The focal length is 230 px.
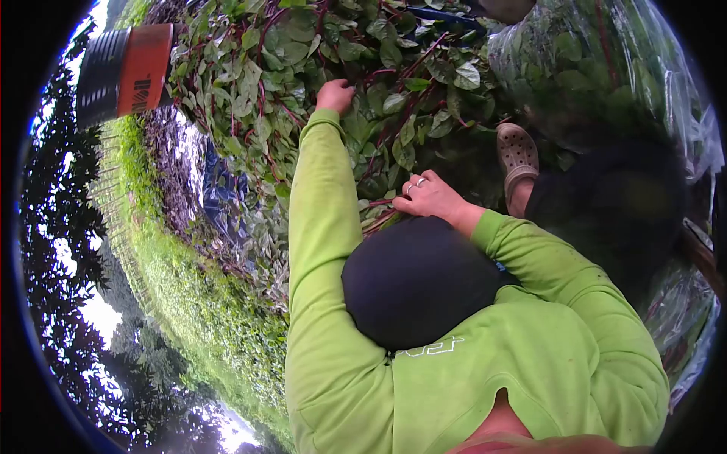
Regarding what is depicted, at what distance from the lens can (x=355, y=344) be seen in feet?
0.67

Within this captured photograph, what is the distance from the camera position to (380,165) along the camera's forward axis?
54.3 cm

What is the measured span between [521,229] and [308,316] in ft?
1.01

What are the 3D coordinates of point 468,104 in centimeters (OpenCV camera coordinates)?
(22.4, -29.2, 48.4)

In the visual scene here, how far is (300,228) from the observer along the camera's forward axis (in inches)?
11.21

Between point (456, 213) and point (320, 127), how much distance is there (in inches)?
10.45

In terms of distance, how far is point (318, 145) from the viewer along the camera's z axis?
32.9cm

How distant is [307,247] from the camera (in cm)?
26.9

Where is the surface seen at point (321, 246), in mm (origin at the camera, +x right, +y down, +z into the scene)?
(-66, 27, 271)

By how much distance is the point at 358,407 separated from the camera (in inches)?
5.85

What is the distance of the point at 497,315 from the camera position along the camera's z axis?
21.1 cm

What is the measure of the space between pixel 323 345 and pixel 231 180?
3.720 feet

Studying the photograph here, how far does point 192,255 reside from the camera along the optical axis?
9.525ft

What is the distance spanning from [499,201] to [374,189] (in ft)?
1.10

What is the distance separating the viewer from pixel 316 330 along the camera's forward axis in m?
0.20

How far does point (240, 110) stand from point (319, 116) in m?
0.23

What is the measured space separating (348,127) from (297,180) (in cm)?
22.8

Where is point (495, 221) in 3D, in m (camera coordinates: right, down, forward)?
(0.185, -0.004, 0.327)
